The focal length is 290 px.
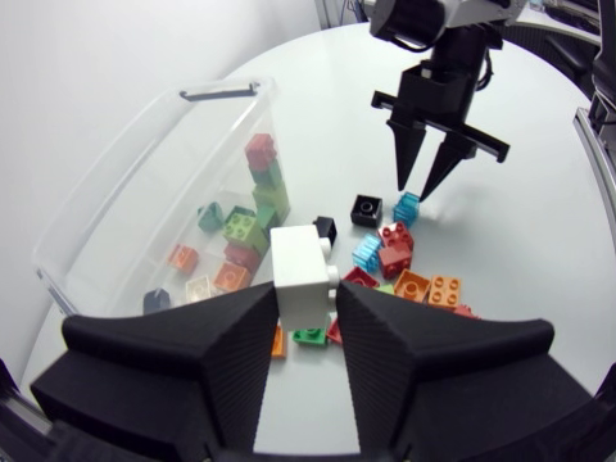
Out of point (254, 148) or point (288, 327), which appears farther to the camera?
point (254, 148)

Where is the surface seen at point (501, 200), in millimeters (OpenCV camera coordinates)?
(253, -35, 319)

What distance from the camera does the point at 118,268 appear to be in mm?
301

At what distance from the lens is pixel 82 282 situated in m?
0.26

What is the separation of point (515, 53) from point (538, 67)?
0.295 feet

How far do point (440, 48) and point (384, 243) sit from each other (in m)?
0.21

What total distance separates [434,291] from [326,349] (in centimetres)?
12.1

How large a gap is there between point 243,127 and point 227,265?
134mm

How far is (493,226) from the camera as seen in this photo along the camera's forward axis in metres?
0.30

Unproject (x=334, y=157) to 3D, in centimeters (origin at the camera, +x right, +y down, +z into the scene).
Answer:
(4.0, -11.2, 43.0)

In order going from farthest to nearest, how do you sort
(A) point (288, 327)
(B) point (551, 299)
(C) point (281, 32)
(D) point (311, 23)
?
(D) point (311, 23), (C) point (281, 32), (B) point (551, 299), (A) point (288, 327)

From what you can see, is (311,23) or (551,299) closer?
(551,299)

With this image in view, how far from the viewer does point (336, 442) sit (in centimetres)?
22.0

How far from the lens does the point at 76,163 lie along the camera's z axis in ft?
1.40

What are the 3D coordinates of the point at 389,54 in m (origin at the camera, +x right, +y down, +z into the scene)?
(0.205, -0.436, 0.609)

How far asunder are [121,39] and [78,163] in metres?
0.28

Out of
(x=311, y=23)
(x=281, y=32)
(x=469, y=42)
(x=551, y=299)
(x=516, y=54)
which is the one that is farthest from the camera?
(x=311, y=23)

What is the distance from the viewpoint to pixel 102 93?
43.5 cm

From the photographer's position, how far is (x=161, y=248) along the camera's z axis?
0.17 m

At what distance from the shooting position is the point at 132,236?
317mm

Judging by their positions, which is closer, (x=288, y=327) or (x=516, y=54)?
(x=288, y=327)

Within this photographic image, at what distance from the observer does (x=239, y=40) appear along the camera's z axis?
2.523 ft

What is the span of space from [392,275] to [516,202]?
8.09 inches
